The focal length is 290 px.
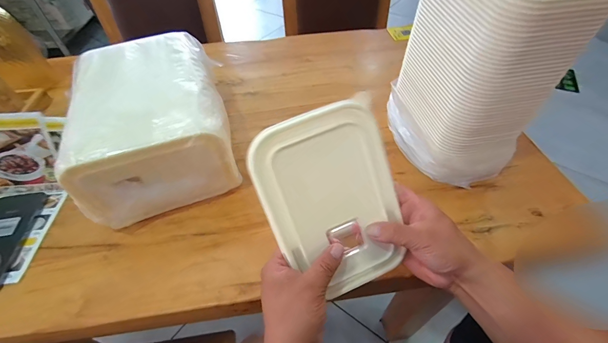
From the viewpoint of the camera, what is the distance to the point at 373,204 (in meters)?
0.310

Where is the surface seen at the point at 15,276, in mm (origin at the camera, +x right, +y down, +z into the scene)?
(-386, 140, 388)

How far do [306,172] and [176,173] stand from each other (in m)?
0.207

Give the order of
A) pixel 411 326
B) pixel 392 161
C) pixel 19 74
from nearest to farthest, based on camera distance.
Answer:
pixel 392 161, pixel 19 74, pixel 411 326

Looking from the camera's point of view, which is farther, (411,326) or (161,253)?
(411,326)

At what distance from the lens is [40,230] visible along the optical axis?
0.436 metres

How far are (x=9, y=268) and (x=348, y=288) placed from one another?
456 mm

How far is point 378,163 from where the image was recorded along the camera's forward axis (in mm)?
300

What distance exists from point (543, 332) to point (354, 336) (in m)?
0.830

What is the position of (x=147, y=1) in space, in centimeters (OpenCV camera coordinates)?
(-58.2, -63.4, 108.3)

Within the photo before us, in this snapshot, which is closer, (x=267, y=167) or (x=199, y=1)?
(x=267, y=167)

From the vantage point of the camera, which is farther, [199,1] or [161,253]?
[199,1]

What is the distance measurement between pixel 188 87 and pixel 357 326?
3.148 feet

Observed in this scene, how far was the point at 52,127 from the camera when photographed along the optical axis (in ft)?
1.527

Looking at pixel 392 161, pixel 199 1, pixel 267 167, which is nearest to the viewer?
pixel 267 167

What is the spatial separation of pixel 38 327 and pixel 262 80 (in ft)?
1.844

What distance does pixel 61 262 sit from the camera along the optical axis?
0.403m

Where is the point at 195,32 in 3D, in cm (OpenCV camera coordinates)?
(-43.6, -56.0, 116.9)

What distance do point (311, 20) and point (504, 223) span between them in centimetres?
104.2

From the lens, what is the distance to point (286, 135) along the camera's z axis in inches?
10.73

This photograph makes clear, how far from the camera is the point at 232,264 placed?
15.51 inches

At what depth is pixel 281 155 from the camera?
0.900ft

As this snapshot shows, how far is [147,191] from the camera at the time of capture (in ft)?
1.321
